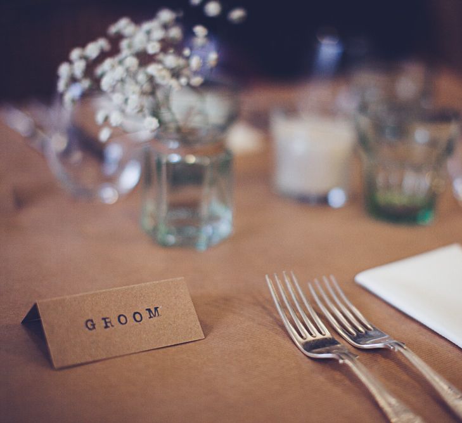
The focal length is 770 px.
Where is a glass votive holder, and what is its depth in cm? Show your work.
Pixel: (404, 160)
Endpoints: (399, 222), (408, 106)
Size in pixels = √((408 − 399)² + (222 − 106)²) = 116 px
True size ≈ 8.6 cm
Distance from the camera = focal length × true size ÷ size in pixels = 770 × 8.6 ÷ 116 = 57.1 cm
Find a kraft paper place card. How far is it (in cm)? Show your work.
Pixel: (116, 321)
Endpoints: (22, 322), (194, 311)
Size in pixels = √((194 − 22)² + (322 − 311)²) = 172 px
True size ≈ 9.4 cm
Distance from the camera = focal length × true size ÷ size in pixels = 770 × 9.4 ÷ 172 = 42.1 cm
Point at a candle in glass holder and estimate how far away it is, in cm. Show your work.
Pixel: (313, 157)
Endpoints: (297, 115), (331, 206)
Size in pixels = √((331 − 297)² + (206 − 115)²) = 97 px
True size ≈ 7.5 cm
Distance from the camera = focal length × true size ÷ size in pixels = 770 × 7.5 ÷ 97 = 59.5 cm
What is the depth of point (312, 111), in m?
0.637
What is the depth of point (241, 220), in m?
0.570
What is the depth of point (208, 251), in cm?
51.4
